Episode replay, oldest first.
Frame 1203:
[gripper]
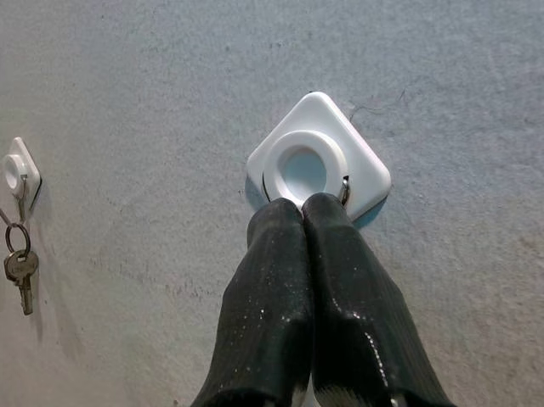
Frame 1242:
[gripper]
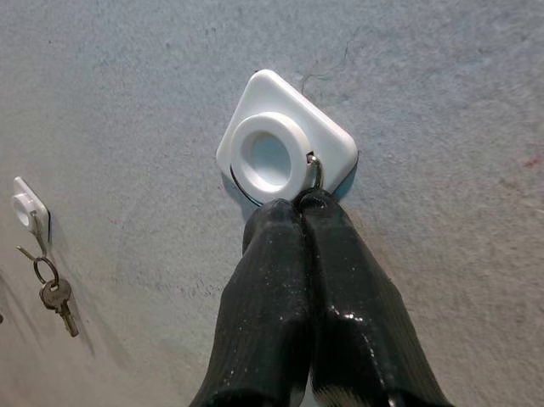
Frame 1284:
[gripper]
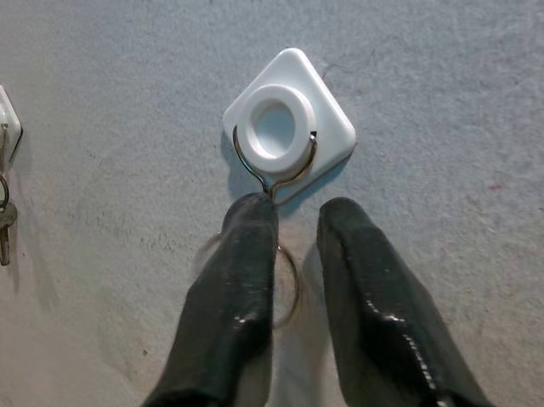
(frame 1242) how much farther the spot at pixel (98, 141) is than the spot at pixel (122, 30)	0.040 metres
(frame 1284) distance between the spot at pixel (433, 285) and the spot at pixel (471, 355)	0.021 metres
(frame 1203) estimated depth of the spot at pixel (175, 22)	0.144 metres
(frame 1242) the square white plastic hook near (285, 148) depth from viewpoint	0.104 metres
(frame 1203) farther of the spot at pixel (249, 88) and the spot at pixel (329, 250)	the spot at pixel (249, 88)
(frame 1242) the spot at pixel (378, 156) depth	0.090 metres
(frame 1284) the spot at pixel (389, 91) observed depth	0.095 metres
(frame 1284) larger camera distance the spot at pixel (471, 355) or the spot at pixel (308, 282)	the spot at pixel (308, 282)
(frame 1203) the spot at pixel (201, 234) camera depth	0.153 metres
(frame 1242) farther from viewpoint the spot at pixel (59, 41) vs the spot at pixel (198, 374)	the spot at pixel (198, 374)
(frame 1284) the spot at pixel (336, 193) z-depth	0.108 metres
